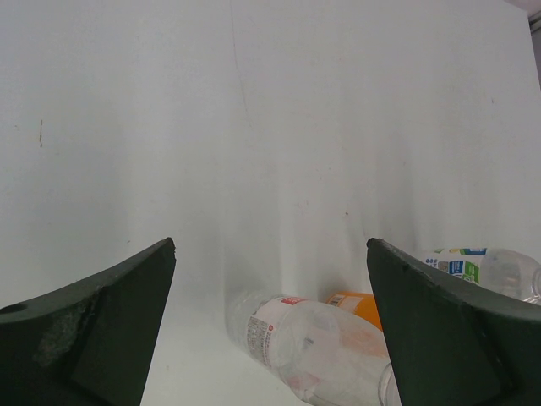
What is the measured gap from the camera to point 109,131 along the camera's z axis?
1.065 ft

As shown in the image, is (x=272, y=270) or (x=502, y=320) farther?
(x=272, y=270)

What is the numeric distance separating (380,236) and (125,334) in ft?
1.286

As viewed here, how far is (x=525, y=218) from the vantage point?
0.588 m

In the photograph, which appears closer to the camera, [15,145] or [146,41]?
[15,145]

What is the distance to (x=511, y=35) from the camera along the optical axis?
0.663 metres

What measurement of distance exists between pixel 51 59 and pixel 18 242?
0.574 feet

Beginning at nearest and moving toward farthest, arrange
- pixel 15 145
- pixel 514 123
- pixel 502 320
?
pixel 502 320, pixel 15 145, pixel 514 123

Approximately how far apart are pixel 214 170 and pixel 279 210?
0.288ft

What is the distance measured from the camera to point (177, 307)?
0.325 meters

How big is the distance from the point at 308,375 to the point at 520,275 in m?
0.216

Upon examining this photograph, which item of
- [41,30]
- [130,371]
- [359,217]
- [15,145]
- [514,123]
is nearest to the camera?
[130,371]

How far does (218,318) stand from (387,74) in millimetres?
422

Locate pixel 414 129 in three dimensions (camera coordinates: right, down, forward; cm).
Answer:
(21.6, -11.6, 50.3)

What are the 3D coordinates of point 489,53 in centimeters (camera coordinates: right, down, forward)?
(40.9, -28.8, 62.0)

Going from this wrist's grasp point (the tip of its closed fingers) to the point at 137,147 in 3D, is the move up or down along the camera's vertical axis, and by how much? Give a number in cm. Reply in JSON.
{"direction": "up", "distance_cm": 7.6}

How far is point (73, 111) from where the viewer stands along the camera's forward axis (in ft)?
1.032

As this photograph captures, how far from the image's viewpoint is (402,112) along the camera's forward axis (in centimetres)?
49.9

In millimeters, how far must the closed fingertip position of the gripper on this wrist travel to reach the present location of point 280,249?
233

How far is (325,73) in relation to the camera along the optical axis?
449 millimetres

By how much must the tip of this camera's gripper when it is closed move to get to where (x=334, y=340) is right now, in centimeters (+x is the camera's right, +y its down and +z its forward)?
(4.2, 7.2, 7.0)

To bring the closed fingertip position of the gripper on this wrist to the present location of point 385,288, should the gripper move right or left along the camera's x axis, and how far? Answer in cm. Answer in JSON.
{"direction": "right", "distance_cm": 4.4}

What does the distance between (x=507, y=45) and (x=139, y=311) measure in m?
0.825

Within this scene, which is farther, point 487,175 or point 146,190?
point 487,175

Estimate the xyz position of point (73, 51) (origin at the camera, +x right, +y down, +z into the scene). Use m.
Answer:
(-0.198, -0.153, 0.323)

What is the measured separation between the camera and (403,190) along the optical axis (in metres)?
0.474

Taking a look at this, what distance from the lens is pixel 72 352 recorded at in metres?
0.074
